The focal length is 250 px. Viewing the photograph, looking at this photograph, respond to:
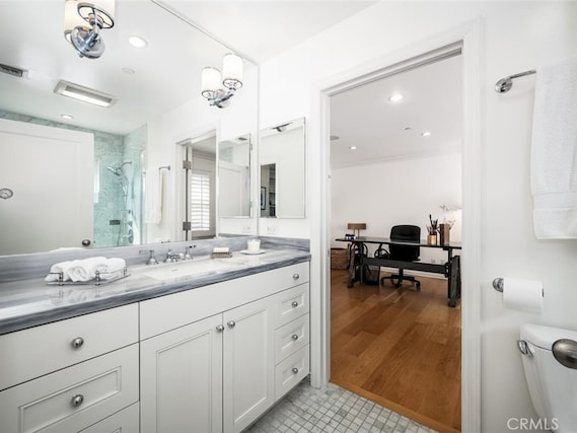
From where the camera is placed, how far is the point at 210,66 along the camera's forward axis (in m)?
1.80

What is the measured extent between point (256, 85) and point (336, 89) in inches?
30.4

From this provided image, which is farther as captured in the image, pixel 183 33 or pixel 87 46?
pixel 183 33

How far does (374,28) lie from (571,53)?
0.94 m

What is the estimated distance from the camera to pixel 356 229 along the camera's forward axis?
5972mm

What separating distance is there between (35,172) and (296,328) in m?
1.55

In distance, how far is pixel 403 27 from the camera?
1.42 meters

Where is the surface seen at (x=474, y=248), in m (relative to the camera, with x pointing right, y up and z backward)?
(0.88, -0.15, -1.18)

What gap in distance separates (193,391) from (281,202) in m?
1.31

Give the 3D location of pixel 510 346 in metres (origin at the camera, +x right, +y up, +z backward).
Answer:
(1.00, -0.58, -1.12)

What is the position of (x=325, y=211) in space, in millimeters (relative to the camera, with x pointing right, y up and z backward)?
(258, 36, -1760)

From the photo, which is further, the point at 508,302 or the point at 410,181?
the point at 410,181

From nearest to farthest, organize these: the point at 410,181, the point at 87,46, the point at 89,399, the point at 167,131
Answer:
the point at 89,399, the point at 87,46, the point at 167,131, the point at 410,181

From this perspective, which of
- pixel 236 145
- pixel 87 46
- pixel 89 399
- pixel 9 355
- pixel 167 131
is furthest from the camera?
pixel 236 145

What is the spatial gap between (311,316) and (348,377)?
1.79ft

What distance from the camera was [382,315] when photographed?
9.80 feet

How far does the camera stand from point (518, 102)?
43.0 inches

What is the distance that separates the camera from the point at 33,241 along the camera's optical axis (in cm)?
115

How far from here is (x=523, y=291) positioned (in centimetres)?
101

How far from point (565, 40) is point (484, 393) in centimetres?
157

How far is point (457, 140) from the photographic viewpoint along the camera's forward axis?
13.9ft

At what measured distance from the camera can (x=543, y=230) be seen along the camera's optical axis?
976 millimetres

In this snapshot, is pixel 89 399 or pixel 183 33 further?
pixel 183 33
